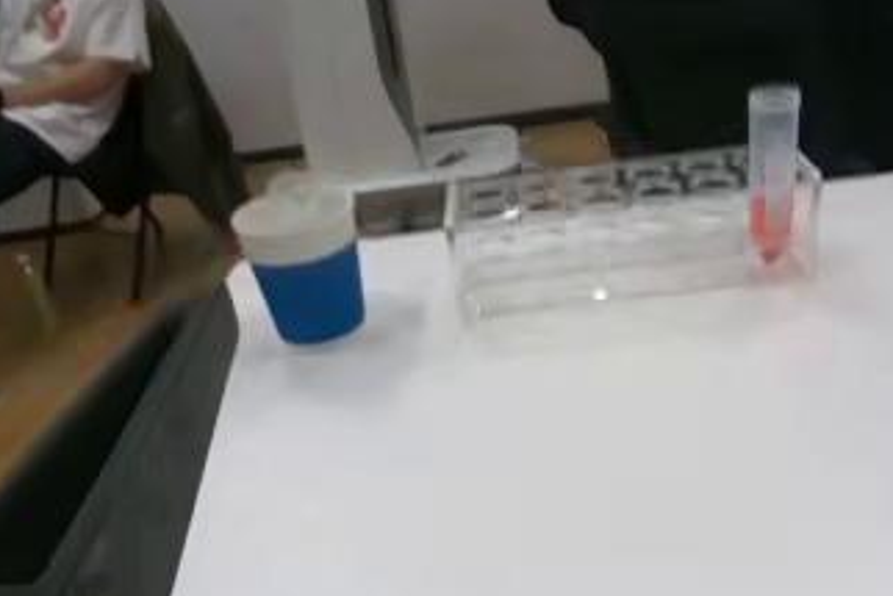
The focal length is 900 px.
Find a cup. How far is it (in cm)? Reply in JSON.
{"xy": [295, 225], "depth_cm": 58.9}
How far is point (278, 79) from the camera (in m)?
3.432
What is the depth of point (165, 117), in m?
2.424
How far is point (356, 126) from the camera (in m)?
2.179
